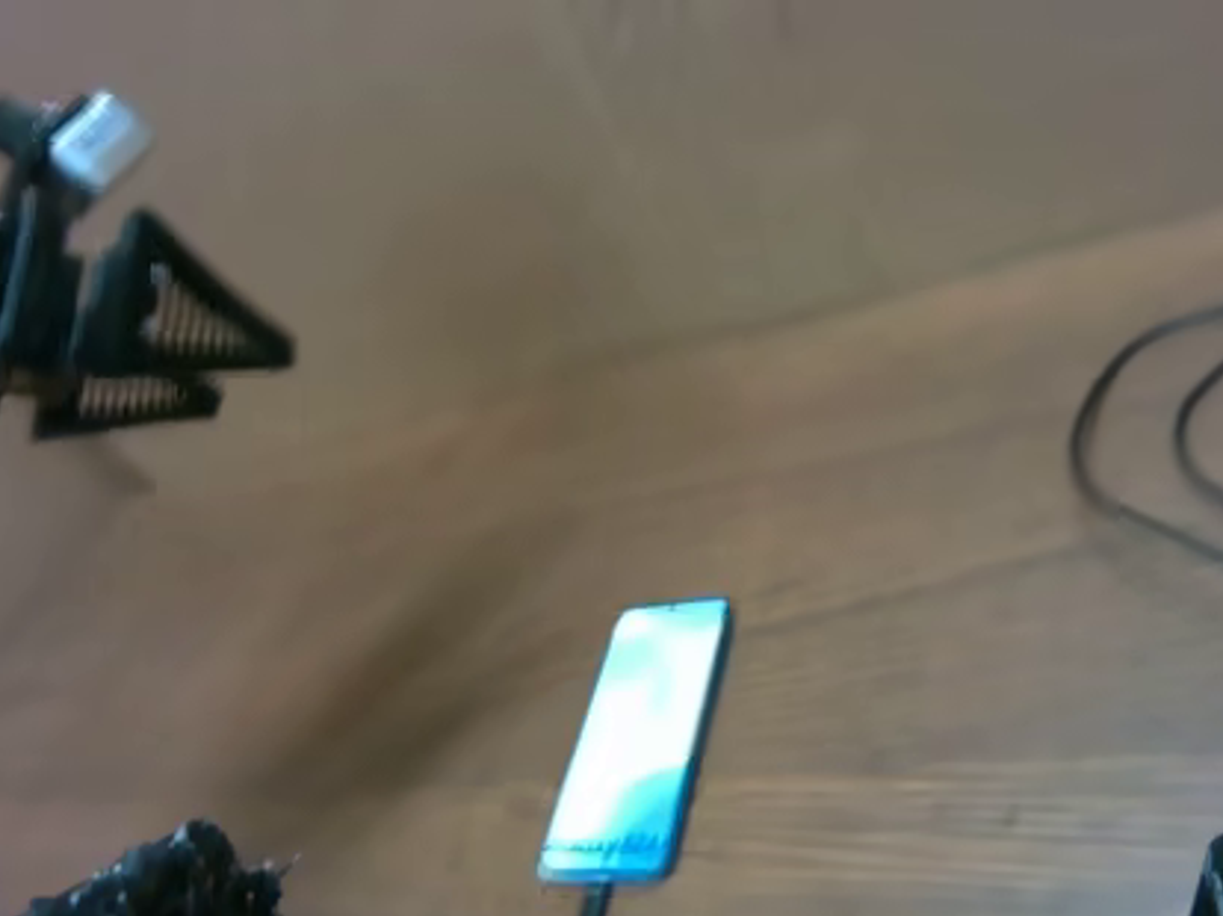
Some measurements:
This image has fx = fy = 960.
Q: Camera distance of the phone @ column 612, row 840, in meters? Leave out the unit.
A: 0.47
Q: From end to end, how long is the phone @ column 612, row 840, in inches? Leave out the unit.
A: 6
